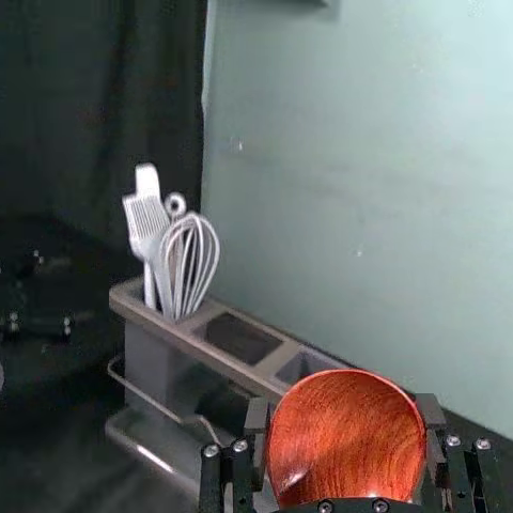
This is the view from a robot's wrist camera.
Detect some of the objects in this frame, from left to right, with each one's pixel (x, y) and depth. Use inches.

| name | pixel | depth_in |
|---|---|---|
| gray spatula | [146, 176] | 13.8 |
| gray utensil holder | [168, 363] | 13.7 |

